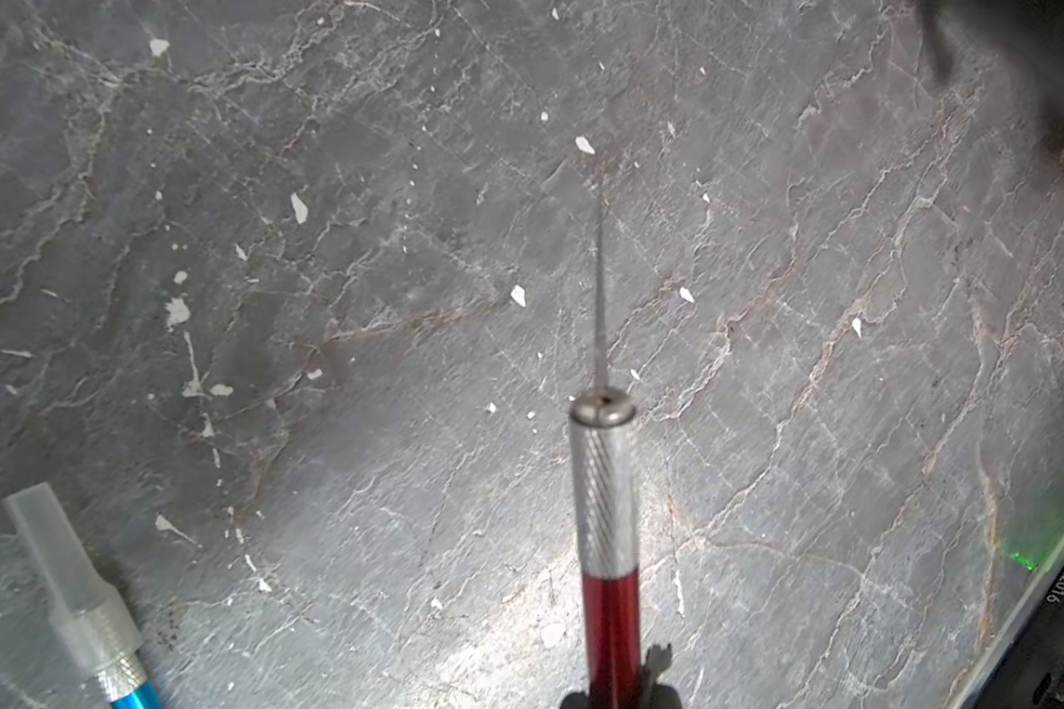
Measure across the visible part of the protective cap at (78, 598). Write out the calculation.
Real size ≈ 3.9 cm
Edge pixels: (19, 491), (114, 662)
Size in the image = √((114 − 19)² + (662 − 491)²) = 196 px
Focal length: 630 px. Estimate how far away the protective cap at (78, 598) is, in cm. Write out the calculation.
Distance from the camera = focal length × real size / size in the image = 630 × 3.9 / 196 = 12.5 cm
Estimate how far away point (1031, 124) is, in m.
0.29
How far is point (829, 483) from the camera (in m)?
0.24
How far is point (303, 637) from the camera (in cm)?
16.1
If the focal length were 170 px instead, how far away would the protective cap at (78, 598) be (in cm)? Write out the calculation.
Distance from the camera = focal length × real size / size in the image = 170 × 3.9 / 196 = 3.4 cm
